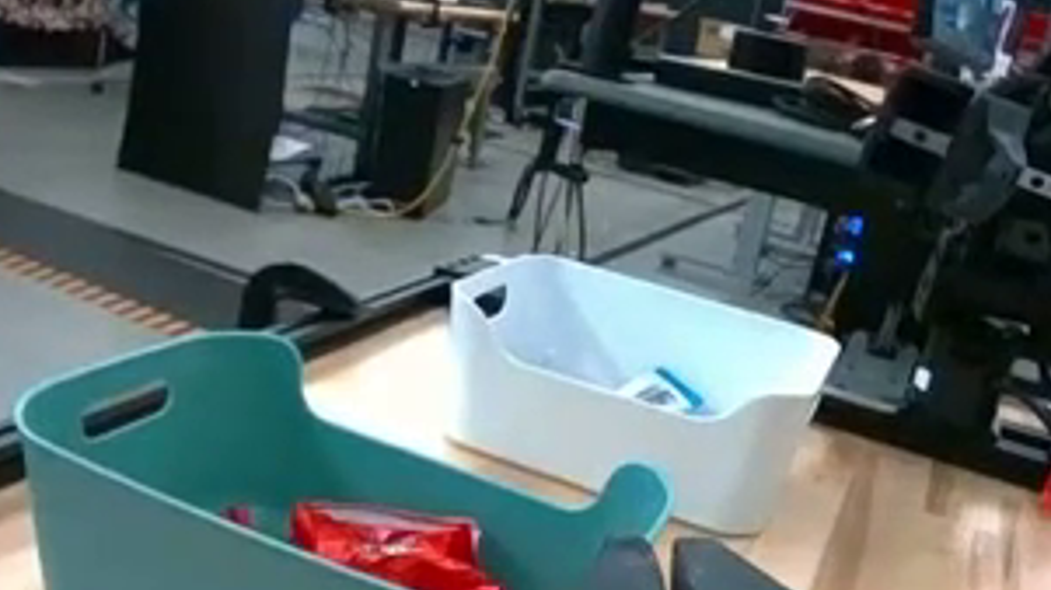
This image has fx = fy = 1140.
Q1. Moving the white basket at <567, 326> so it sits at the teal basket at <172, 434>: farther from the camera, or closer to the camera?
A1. closer

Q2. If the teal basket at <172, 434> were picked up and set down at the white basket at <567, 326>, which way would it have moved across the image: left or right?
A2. right

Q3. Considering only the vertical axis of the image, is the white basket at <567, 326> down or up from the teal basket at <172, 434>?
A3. up

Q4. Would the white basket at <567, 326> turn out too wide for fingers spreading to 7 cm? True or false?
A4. true

